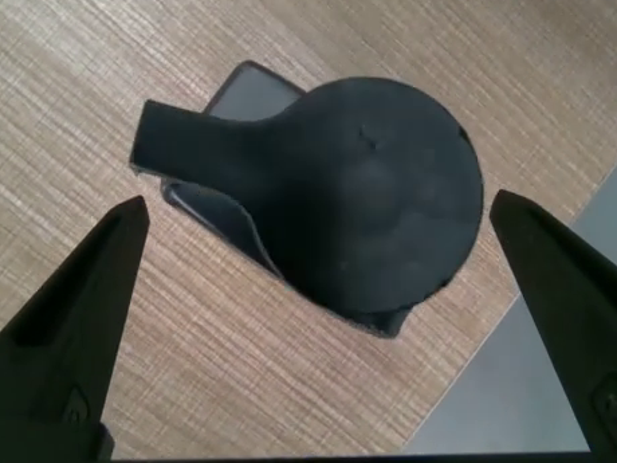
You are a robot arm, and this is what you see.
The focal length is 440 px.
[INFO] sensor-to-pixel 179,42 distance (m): 0.188
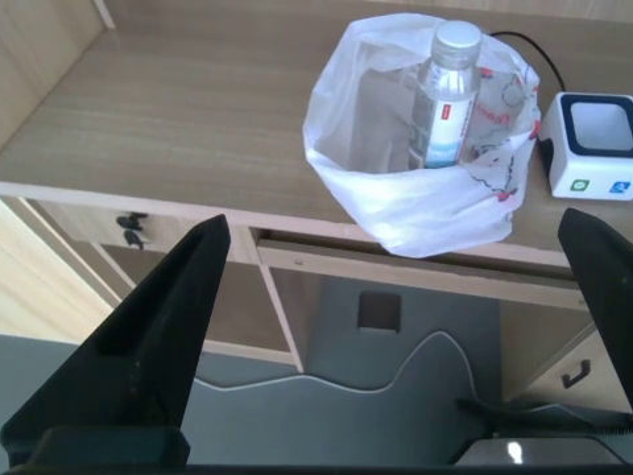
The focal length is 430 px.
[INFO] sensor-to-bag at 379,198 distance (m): 0.387
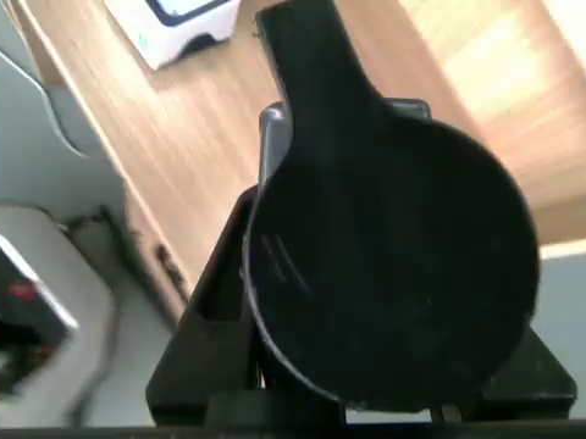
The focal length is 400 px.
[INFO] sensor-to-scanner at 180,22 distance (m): 0.402
